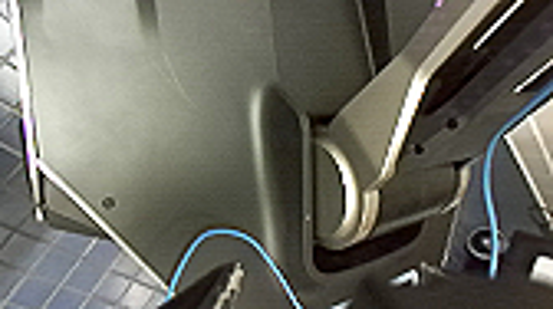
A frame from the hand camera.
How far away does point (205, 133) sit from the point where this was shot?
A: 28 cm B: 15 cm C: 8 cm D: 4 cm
A
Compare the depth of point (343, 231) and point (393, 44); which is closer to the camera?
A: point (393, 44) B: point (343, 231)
B
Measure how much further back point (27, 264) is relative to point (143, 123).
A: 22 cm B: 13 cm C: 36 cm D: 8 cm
A
